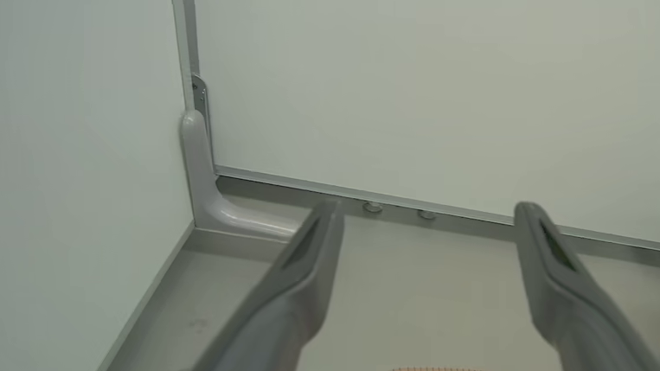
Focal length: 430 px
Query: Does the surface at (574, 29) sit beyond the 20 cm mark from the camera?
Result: yes
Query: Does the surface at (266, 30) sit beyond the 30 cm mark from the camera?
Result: yes
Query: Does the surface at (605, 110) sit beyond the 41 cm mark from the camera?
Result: yes
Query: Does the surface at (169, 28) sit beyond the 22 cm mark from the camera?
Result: yes
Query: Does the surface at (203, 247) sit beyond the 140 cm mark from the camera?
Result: no
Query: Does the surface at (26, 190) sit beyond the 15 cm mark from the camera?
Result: yes
